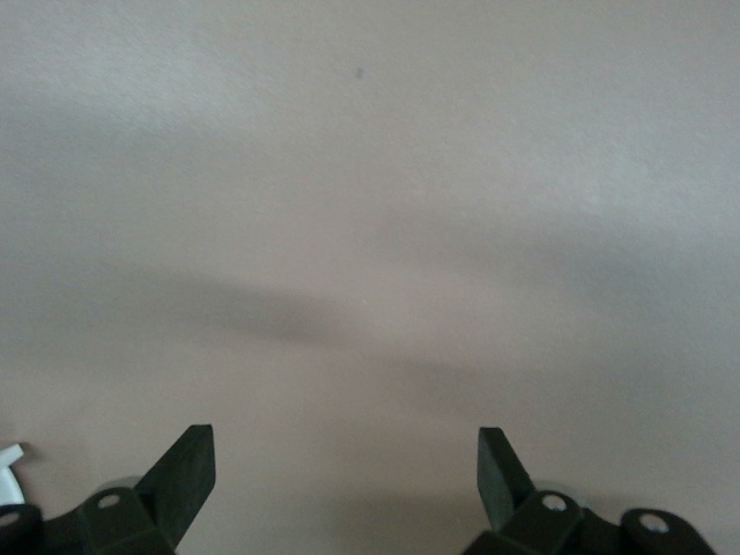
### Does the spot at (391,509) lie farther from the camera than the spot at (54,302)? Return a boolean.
true

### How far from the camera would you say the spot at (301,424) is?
28.2 centimetres

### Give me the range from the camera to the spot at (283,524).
30.2 centimetres

